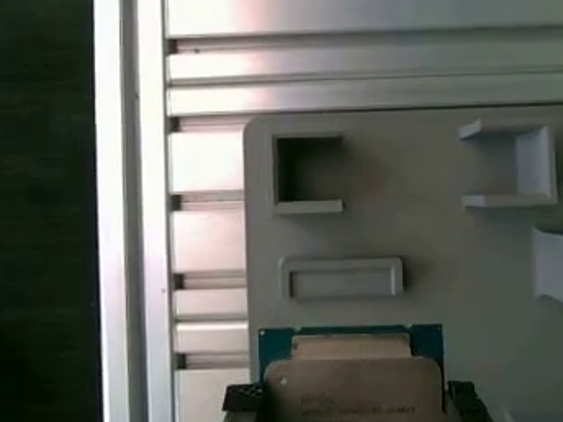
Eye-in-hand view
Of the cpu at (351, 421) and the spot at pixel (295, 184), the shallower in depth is the cpu at (351, 421).
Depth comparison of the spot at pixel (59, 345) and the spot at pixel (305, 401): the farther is the spot at pixel (59, 345).
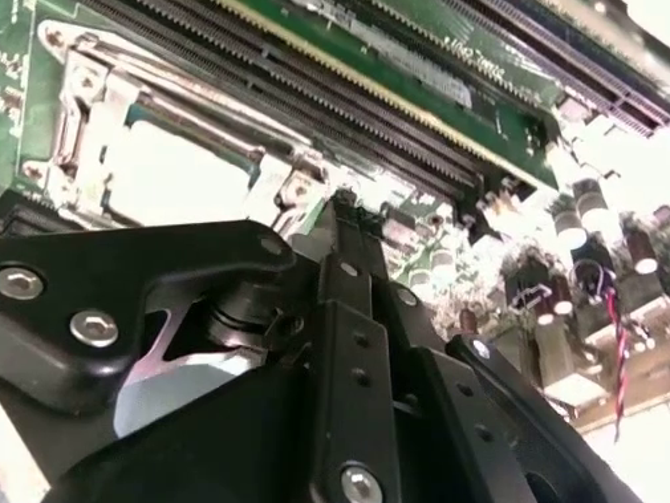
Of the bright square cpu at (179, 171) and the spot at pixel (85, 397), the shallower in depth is the spot at pixel (85, 397).
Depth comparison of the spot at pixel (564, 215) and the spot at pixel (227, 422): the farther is the spot at pixel (564, 215).
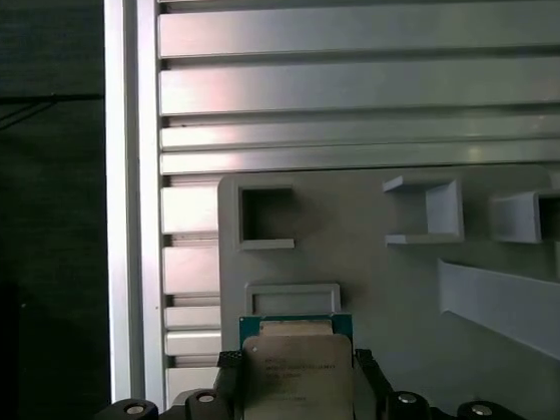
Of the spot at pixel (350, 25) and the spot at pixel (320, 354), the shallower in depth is the spot at pixel (320, 354).
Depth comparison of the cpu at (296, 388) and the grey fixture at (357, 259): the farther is the grey fixture.
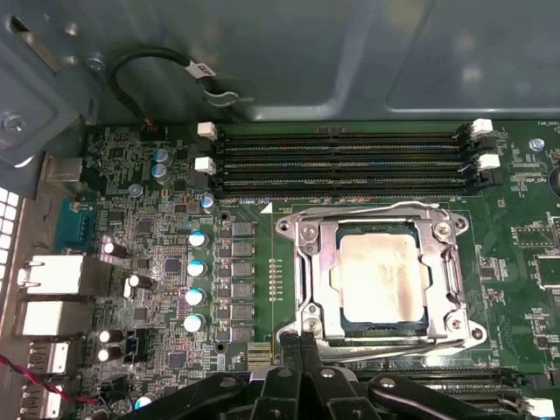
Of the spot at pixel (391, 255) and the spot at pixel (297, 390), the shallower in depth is the spot at pixel (297, 390).
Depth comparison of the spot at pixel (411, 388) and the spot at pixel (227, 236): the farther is the spot at pixel (227, 236).
